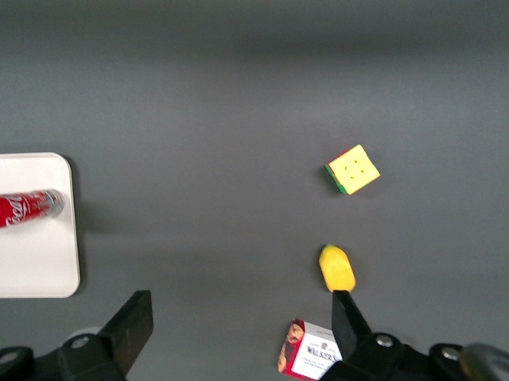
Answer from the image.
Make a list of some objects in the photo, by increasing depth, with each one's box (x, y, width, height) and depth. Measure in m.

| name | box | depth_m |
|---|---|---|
| red soda can | [0, 190, 64, 38] | 0.458 |
| yellow cube | [325, 144, 55, 50] | 0.463 |
| yellow toy | [319, 244, 37, 48] | 0.486 |
| red and white box | [278, 319, 64, 62] | 0.503 |
| white tray | [0, 153, 80, 145] | 0.564 |

